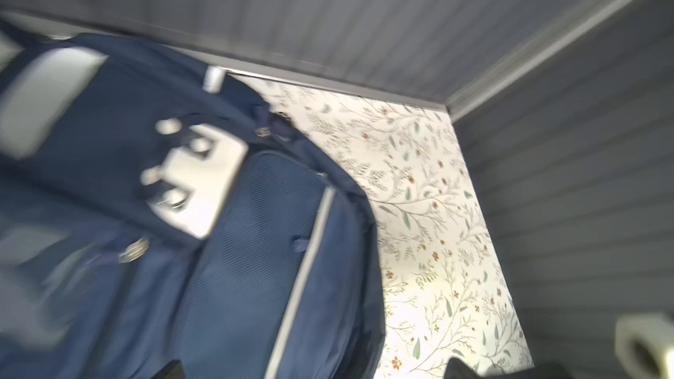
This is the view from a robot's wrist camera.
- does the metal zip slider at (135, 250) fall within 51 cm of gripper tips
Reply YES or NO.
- YES
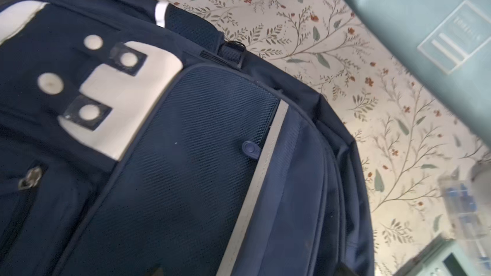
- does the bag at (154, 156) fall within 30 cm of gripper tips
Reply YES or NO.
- YES
